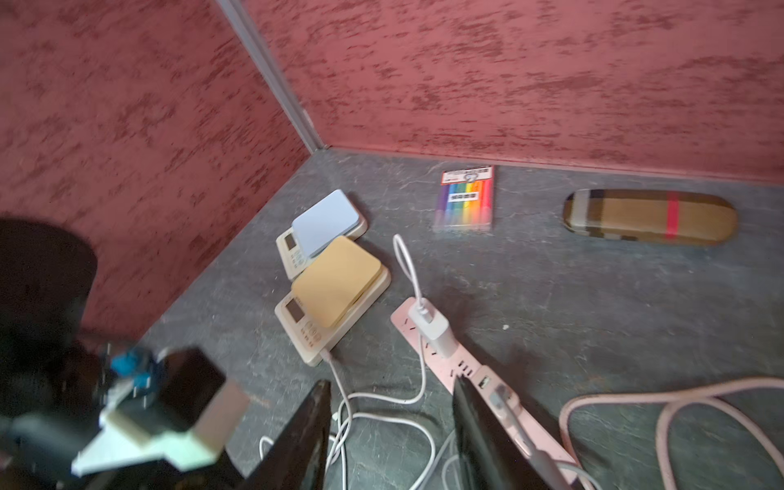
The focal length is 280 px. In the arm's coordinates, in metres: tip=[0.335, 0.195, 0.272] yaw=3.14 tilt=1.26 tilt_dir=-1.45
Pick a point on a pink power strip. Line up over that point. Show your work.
Pink power strip: at (447, 368)
Spot straight below the gripper: (481, 482)
Error right in the picture ≈ -0.013 m
Error up in the picture ≈ 0.091 m
Picture right, in the arm's axes = (cos(yaw), sin(yaw)) = (cos(3.14), sin(3.14)) = (-1.000, 0.002)
Picture up, in the arm's axes = (-sin(yaw), cos(yaw)) = (-0.002, -1.000)
Move = error right · picture right + error up · picture up = -0.013 · (-1.000, 0.002) + 0.091 · (-0.002, -1.000) = (0.013, -0.091) m
New position = tip + move = (0.335, 0.195) + (0.013, -0.091) = (0.348, 0.104) m
Length of the move = √(0.013² + (-0.091)²) = 0.092 m
Lined up already (within 0.02 m)? 0.092 ≥ 0.02, so no
